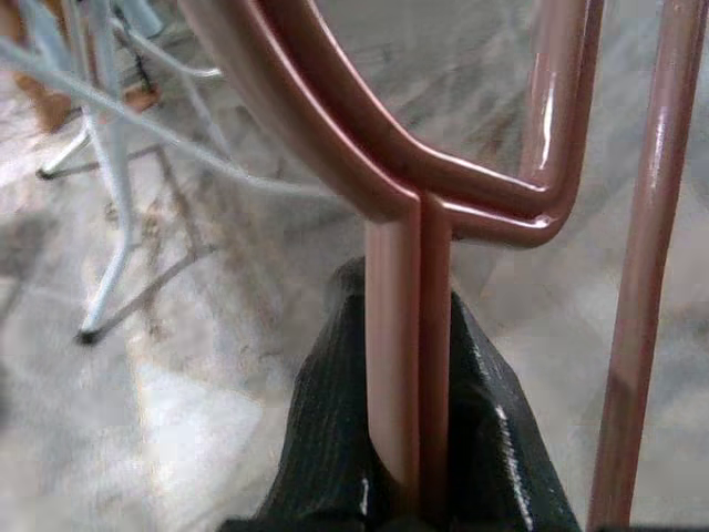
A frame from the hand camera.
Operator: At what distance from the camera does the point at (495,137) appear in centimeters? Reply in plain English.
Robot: The point at (495,137) is at a depth of 93.0 cm.
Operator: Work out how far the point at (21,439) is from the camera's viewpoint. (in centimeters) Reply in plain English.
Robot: Along the camera's viewing axis, the point at (21,439) is 76.9 cm out.
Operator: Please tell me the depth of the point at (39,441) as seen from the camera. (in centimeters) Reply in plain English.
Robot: The point at (39,441) has a depth from the camera of 76.2 cm.
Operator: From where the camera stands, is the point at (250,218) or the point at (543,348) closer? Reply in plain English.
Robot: In the depth comparison of the point at (250,218) and the point at (543,348), the closer one is the point at (543,348).
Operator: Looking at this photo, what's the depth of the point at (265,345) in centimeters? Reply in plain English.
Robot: The point at (265,345) sits 78.7 cm from the camera.
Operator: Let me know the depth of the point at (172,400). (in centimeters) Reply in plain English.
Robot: The camera is separated from the point at (172,400) by 76.1 cm.
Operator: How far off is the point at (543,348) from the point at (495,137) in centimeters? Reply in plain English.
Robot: The distance from the point at (495,137) to the point at (543,348) is 44.7 cm.
